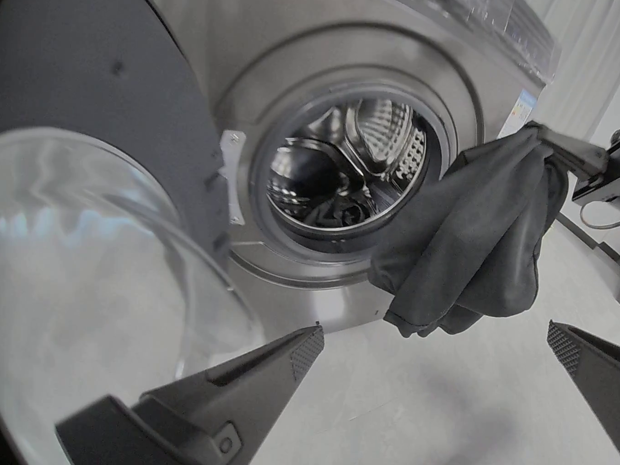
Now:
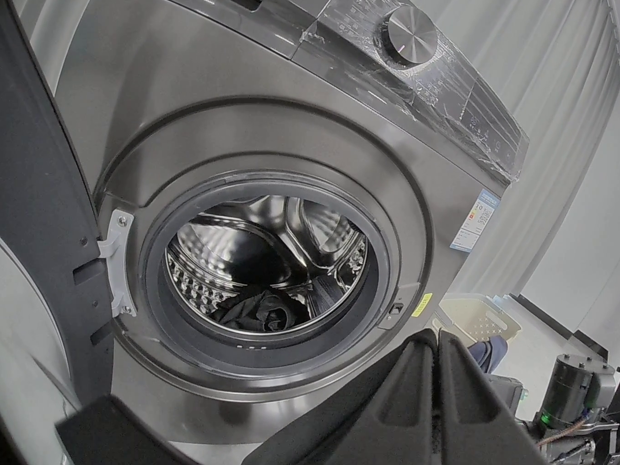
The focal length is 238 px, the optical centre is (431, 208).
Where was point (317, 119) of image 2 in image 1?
[395, 36]
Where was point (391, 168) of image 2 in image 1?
[453, 73]
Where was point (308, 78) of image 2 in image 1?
[389, 5]
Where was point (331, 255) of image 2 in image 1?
[383, 162]
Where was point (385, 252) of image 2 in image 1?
[447, 143]
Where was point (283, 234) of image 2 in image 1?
[342, 147]
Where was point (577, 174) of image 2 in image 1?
[610, 85]
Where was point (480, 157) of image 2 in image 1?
[521, 62]
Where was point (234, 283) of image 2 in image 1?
[299, 199]
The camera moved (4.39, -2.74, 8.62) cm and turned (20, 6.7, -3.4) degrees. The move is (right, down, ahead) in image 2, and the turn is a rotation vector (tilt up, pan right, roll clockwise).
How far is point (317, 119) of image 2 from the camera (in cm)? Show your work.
In image 1: (395, 36)
Lens distortion: too large to triangulate
Depth by eye ≈ 20.4 cm
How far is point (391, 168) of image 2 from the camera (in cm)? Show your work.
In image 1: (453, 73)
Lens distortion: too large to triangulate
Depth by eye ≈ 27.4 cm
